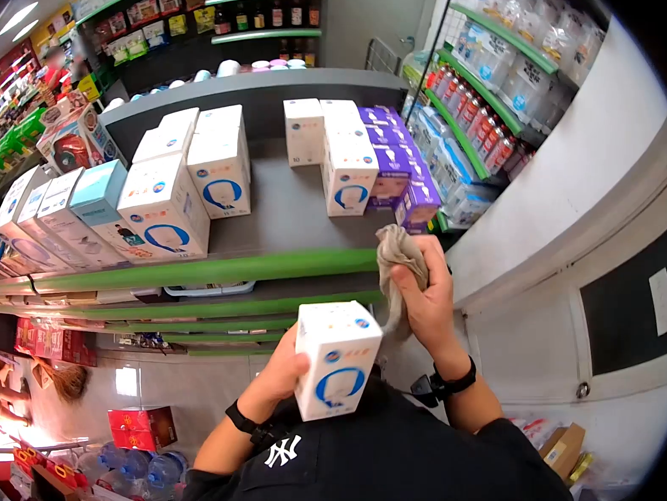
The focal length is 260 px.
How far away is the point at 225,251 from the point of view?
40.5 centimetres

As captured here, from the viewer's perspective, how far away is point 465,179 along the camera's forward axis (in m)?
1.21

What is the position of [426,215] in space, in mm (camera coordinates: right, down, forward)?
(145, -56, 390)

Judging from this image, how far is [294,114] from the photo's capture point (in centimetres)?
38.9

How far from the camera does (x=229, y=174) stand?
13.12 inches

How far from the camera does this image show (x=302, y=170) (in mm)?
486

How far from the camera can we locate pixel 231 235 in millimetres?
416

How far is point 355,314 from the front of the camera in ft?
0.91

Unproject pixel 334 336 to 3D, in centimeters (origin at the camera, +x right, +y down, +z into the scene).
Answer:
(0.1, 8.2, 24.2)

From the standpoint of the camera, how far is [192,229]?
0.32 metres

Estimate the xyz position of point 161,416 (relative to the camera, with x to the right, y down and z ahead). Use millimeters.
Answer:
(-1100, 1077, 1167)

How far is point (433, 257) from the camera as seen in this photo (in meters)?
0.30

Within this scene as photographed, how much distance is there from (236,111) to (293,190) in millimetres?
182
